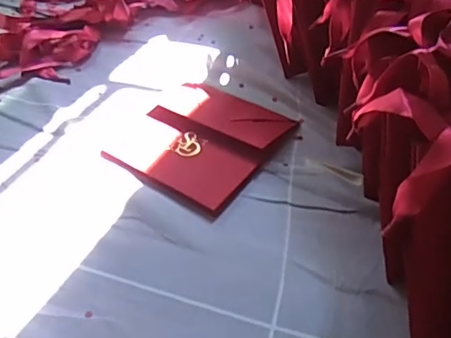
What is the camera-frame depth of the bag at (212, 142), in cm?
47.3
